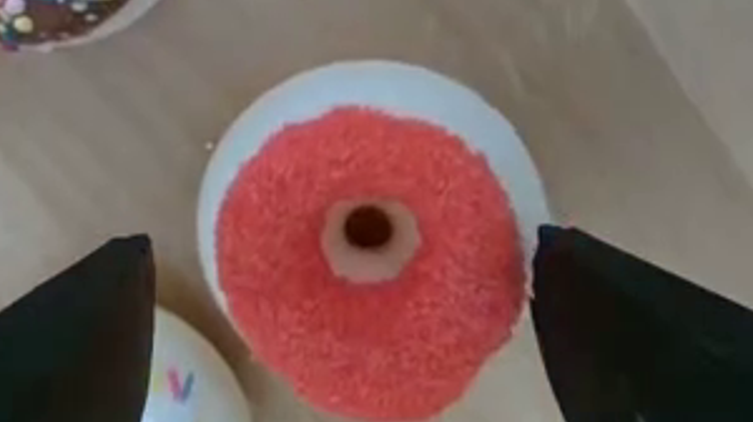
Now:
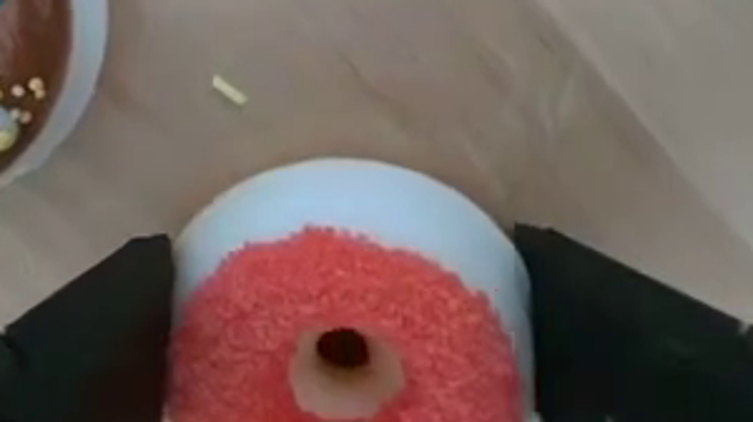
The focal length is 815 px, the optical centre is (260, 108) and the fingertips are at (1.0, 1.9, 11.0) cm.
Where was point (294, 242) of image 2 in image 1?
[325, 120]
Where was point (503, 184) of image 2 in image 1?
[524, 83]
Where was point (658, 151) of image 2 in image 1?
[664, 68]
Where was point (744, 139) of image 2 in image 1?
[738, 64]
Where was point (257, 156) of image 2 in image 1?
[314, 42]
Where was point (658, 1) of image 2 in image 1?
out of view
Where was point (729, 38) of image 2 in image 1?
out of view
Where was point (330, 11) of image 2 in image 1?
out of view
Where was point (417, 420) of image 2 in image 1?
[433, 267]
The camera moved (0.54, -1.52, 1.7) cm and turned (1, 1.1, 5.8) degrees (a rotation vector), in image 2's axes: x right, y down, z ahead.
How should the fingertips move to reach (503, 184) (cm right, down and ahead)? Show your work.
Match in image 1: (524, 83)
Lens distortion: small
Corrected for the turn = (524, 83) rotated by (-1, -1.1, -5.8) degrees = (504, 72)
Shift in y = 72 - 184 = -112 px
Pixels from centre = 72 - 108 = -36 px
Depth = (focal length * move down - pixels from centre * move ahead) / shift = (815 * (-1.52) - (-36) * 1.7) / (-112) = (-1238.8 - (-61.2)) / (-112) = -1177.6 / (-112) = 10.5 cm
Right of the camera = (x - centre x) * depth / focal length = (503 - 260) * 10.5 / 815 = 3.1 cm
Down from the camera = (y - centre y) * depth / focal length = (184 - 108) * 10.5 / 815 = 1.0 cm
Offset = (right, down, depth) - fingertips = (3.1, 1.0, 10.5) - (1.0, 1.9, 11.0) = (2.1, -0.9, -0.5) cm
Is that point where the fingertips would close? maybe
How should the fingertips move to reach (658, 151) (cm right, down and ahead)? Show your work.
Match in image 1: (664, 68)
Lens distortion: small
Corrected for the turn = (664, 68) rotated by (-1, -1.1, -5.8) degrees = (639, 43)
Shift in y = 43 - 151 = -108 px
Pixels from centre = 43 - 108 = -65 px
Depth = (focal length * move down - pixels from centre * move ahead) / shift = (815 * (-1.52) - (-65) * 1.7) / (-108) = (-1238.8 - (-110.5)) / (-108) = -1128.3 / (-108) = 10.4 cm
Right of the camera = (x - centre x) * depth / focal length = (658 - 260) * 10.4 / 815 = 5.1 cm
Down from the camera = (y - centre y) * depth / focal length = (151 - 108) * 10.4 / 815 = 0.5 cm
Offset = (right, down, depth) - fingertips = (5.1, 0.5, 10.4) - (1.0, 1.9, 11.0) = (4.1, -1.4, -0.6) cm
Is that point where the fingertips would close? maybe
